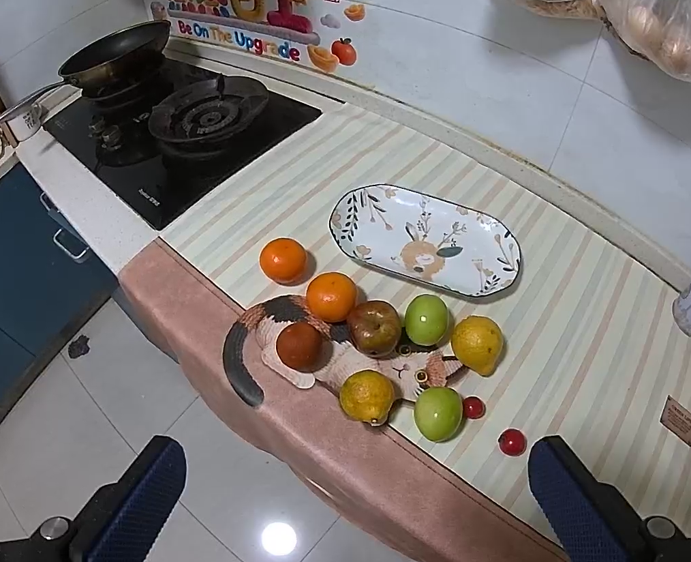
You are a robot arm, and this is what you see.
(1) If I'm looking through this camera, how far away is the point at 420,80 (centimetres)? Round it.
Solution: About 69 centimetres.
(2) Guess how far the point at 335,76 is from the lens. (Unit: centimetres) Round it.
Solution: Roughly 82 centimetres from the viewpoint.
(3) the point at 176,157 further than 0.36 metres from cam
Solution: yes
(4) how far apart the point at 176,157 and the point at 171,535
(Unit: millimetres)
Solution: I'd say 1060 millimetres.
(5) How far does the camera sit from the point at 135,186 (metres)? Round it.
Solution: Maybe 0.70 metres.
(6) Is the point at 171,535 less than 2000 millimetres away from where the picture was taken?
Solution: yes
